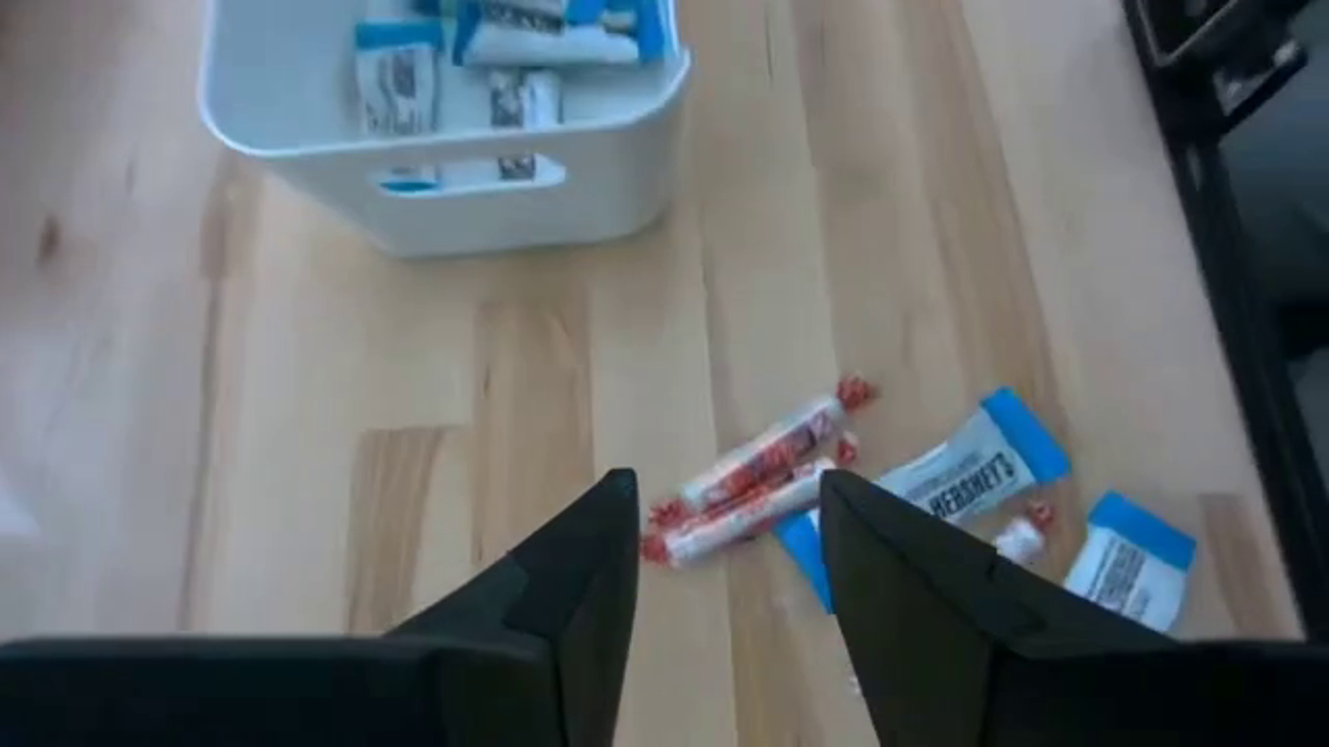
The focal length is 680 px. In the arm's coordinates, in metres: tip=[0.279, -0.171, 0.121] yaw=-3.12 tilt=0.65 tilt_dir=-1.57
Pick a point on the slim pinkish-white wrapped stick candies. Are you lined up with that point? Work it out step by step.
Slim pinkish-white wrapped stick candies: at (752, 476)
Spot straight below the gripper: (696, 542)
Offset right in the picture ~ 0.019 m
Offset up in the picture ~ 0.022 m
Picture right, in the arm's axes = (cos(yaw), sin(yaw)) = (cos(-3.12), sin(-3.12)) = (-1.000, -0.022)
Picture up, in the arm's axes = (-sin(yaw), cos(yaw)) = (0.022, -1.000)
Move = offset right * picture right + offset up * picture up = 0.019 * (-1.000, -0.022) + 0.022 * (0.022, -1.000) = (-0.019, -0.022) m
Goal = tip + move = (0.279, -0.171) + (-0.019, -0.022) = (0.260, -0.193) m
Length of the move = sqrt((-0.019)**2 + (-0.022)**2) = 0.029 m
Lined up (within 0.02 m)? 0.029 >= 0.02, so no
